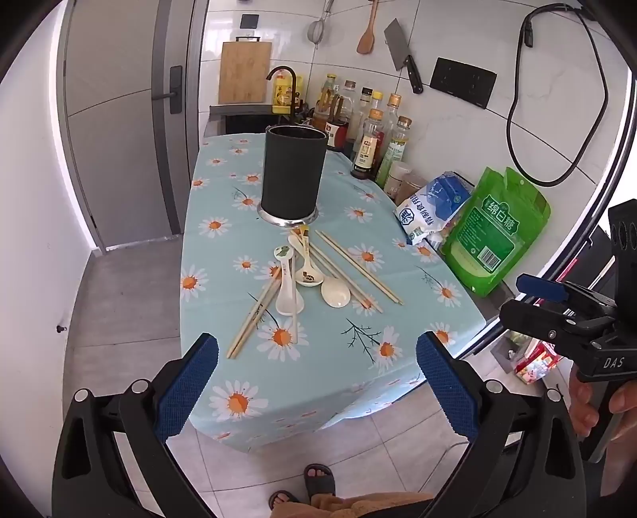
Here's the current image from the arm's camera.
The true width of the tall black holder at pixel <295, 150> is 10 cm.
